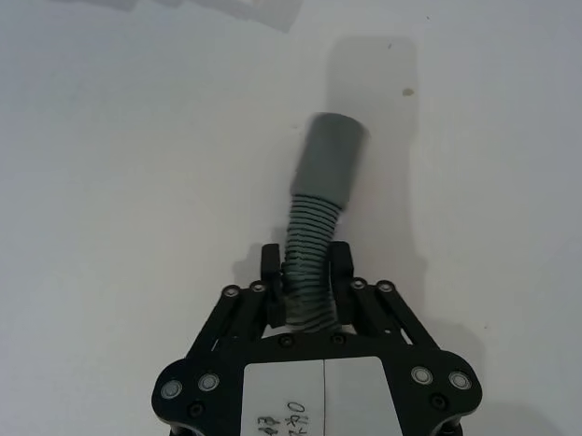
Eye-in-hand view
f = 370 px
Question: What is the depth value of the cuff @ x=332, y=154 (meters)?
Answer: 0.172 meters

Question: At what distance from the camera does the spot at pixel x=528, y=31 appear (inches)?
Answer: 6.5 inches

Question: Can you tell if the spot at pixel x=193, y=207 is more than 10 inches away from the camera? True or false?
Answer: false

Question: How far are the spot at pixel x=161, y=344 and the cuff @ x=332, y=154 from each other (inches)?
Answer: 4.5 inches

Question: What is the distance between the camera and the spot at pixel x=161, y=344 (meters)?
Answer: 0.162 meters

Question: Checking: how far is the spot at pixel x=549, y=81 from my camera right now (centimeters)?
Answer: 16.1 centimeters

